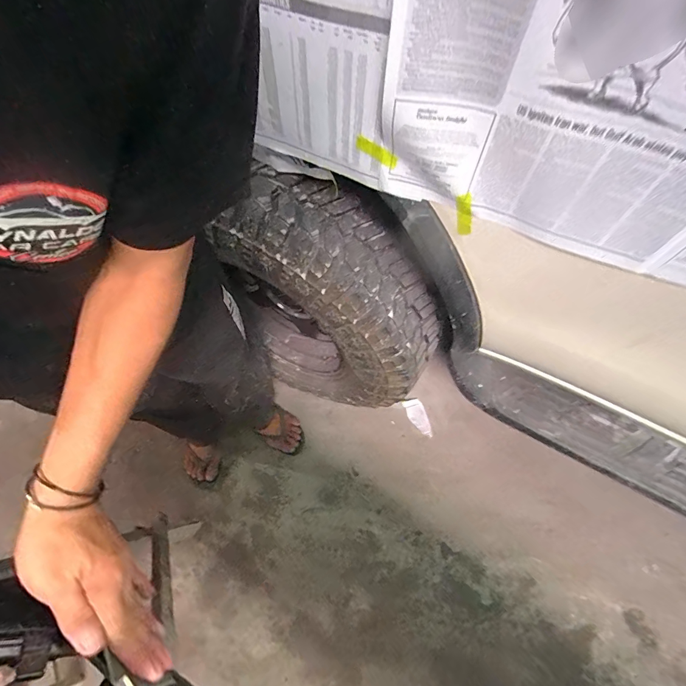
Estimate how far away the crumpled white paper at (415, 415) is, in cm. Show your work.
Edges: (411, 399), (430, 438)
Actual size: about 14.7 cm
Size in the image = sqrt((430 - 411)^2 + (438 - 399)^2) = 43 px
Focal length: about 370 px
Depth = focal length * actual size / size in the image = 370 * 14.7 / 43 = 126.5 cm
